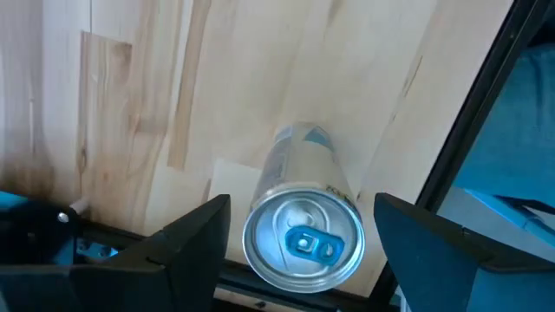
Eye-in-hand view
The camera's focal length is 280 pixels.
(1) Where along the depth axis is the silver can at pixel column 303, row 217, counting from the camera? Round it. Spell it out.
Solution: eleven centimetres
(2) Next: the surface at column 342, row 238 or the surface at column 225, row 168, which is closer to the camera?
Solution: the surface at column 342, row 238
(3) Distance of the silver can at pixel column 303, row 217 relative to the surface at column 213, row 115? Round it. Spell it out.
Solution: sixteen centimetres
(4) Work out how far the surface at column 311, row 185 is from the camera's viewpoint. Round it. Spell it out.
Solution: eleven centimetres
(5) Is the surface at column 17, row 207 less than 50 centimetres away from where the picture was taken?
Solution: yes
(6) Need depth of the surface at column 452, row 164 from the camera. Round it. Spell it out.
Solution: twenty-four centimetres
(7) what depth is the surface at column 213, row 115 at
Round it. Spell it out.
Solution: twenty-four centimetres
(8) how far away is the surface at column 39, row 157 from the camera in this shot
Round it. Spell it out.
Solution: twenty-six centimetres
